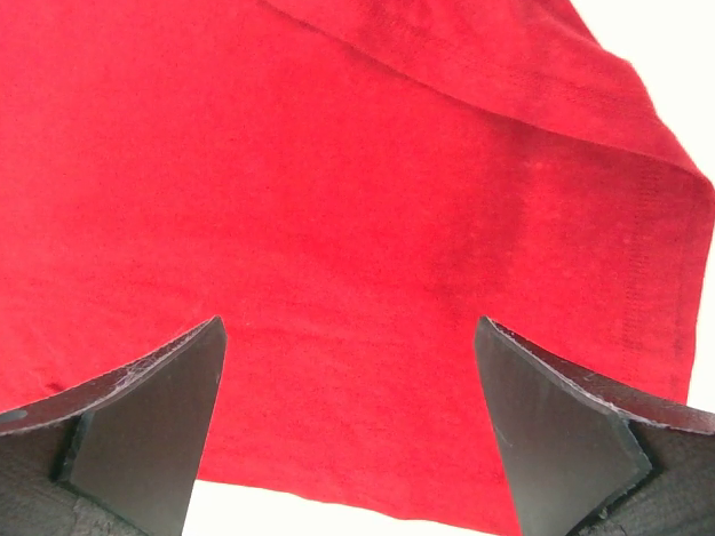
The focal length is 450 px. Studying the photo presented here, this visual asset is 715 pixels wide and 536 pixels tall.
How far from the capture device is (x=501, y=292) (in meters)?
0.27

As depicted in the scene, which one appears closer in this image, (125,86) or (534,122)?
(534,122)

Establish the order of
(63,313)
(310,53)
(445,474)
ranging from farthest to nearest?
(63,313) > (445,474) > (310,53)

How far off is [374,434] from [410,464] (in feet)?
0.10

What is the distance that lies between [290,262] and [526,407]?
8.20 inches

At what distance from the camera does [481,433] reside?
0.921ft

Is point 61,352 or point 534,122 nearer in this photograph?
point 534,122

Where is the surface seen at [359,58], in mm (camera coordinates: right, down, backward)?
(1, -123, -263)

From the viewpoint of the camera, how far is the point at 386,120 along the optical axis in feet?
0.87

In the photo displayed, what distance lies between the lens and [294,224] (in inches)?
11.36

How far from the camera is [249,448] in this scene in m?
0.32

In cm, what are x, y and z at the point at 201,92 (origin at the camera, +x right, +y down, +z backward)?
(-10.1, -11.4, -28.7)

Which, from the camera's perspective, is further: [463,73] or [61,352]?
[61,352]

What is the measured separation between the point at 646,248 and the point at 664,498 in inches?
8.67

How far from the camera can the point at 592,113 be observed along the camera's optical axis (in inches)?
9.39

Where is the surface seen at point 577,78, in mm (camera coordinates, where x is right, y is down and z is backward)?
(117, -101, -237)

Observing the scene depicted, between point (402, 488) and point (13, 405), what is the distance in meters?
0.33

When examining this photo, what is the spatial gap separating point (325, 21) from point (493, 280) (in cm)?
18.3

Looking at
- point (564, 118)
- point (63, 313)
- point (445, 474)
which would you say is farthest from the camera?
point (63, 313)

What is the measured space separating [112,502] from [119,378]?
2.5cm

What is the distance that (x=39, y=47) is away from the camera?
31.2cm

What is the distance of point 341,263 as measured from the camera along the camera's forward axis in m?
0.28

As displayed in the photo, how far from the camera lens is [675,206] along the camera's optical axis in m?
0.24
